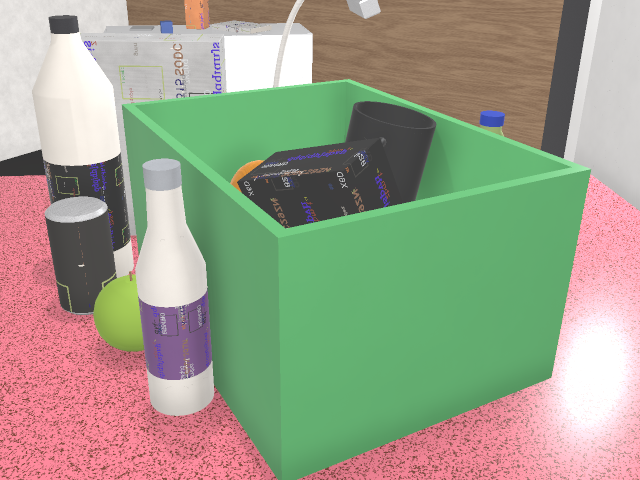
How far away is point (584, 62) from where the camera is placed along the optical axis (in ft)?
6.473

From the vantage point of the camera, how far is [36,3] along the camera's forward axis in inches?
156.80

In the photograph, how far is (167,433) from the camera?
604mm

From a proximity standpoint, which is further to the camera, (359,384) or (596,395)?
(596,395)

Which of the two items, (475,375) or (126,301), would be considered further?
(126,301)

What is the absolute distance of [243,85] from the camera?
103.83 inches

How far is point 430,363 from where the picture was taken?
0.584m

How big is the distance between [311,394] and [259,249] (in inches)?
4.88

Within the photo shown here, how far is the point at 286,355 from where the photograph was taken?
50.0cm

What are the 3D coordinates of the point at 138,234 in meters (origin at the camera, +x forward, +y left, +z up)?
(0.829, 0.220, 0.007)

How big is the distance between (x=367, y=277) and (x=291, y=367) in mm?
87

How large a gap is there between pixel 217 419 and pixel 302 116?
1.370ft

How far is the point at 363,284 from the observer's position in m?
0.511

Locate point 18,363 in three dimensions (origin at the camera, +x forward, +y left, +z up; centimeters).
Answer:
(69.5, 30.6, -12.5)

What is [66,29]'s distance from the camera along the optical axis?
0.742 metres

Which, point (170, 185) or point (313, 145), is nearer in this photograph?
point (170, 185)

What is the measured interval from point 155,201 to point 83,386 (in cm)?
22.6
